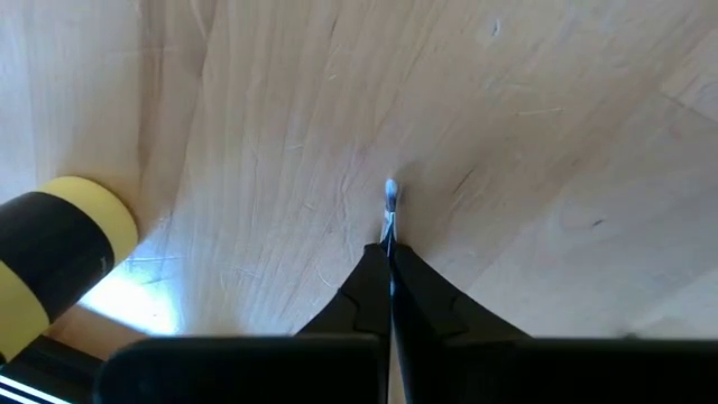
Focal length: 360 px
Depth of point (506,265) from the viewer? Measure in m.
0.105 metres
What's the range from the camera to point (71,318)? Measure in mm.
162 millimetres
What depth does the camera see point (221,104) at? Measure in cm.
9.5 centimetres
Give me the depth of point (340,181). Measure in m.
0.100 metres
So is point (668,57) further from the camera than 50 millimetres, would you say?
yes
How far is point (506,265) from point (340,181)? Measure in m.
0.054 metres
